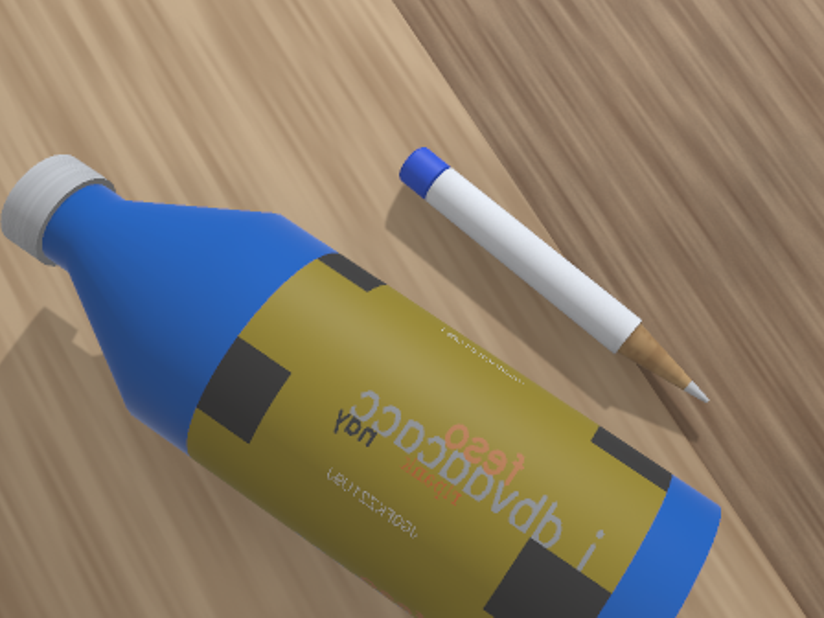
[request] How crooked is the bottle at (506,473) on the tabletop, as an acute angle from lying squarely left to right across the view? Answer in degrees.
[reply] 35
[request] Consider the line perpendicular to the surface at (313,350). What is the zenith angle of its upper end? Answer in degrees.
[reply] 12
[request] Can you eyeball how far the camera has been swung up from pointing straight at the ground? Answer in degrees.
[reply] 13
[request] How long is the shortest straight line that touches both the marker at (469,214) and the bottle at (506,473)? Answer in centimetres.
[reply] 3
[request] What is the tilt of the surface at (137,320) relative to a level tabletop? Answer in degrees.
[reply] 34
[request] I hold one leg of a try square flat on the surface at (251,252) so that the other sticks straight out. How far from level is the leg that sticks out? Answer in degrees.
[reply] 57
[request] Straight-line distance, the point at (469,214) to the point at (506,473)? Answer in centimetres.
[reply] 10
